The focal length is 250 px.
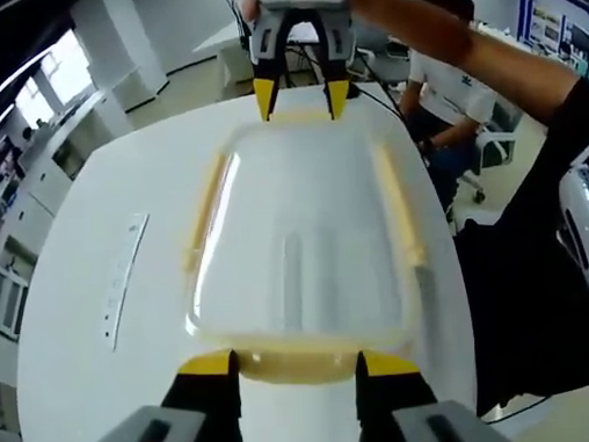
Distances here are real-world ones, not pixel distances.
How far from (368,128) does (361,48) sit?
1.439 meters

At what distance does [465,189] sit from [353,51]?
145.5 centimetres

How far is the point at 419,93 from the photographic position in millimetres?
890

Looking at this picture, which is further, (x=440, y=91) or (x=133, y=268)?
(x=440, y=91)

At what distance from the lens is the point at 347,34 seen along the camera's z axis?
184 millimetres

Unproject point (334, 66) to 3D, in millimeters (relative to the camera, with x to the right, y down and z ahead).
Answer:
(38, -151, 202)

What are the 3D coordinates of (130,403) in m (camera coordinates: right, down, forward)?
(-0.269, 0.287, 0.243)

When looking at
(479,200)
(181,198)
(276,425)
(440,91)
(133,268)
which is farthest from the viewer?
(479,200)

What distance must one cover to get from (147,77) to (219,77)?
7.276ft

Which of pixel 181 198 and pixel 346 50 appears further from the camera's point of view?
pixel 181 198

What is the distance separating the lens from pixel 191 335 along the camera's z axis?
11.97 inches

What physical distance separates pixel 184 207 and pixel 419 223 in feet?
1.400

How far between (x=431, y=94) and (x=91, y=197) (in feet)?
4.492

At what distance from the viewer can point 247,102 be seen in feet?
2.180

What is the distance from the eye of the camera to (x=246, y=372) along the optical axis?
0.350ft

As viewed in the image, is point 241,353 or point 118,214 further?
point 118,214

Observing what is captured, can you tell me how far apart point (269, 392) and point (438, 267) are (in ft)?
0.937

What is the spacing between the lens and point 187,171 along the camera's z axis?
1.702 ft

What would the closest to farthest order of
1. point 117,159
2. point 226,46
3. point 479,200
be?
1. point 117,159
2. point 479,200
3. point 226,46

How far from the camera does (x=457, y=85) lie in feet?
2.288

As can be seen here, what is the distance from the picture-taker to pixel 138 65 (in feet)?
8.814

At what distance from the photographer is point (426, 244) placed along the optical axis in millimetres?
325

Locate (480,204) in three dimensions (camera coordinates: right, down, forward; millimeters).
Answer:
(1127, -122, 1167)
